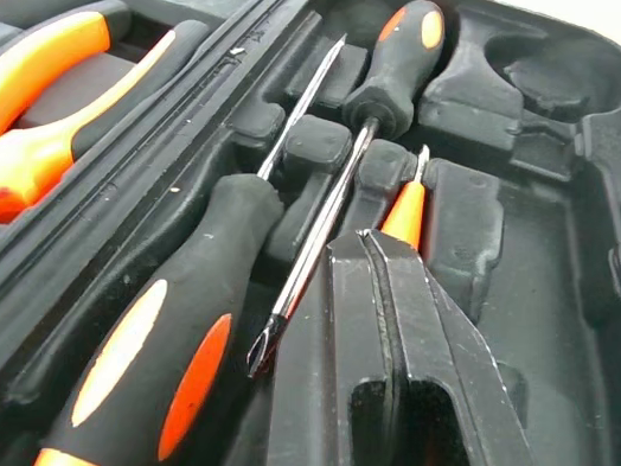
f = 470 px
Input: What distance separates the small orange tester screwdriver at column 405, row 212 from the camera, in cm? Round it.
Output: 13cm.
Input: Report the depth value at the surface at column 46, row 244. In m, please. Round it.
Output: 0.10m.
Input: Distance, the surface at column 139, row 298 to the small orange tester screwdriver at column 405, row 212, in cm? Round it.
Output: 7cm.
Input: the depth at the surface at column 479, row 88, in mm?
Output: 166mm.
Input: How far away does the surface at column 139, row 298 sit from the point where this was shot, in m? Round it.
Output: 0.10m.
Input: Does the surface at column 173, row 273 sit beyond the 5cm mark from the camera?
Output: Yes.
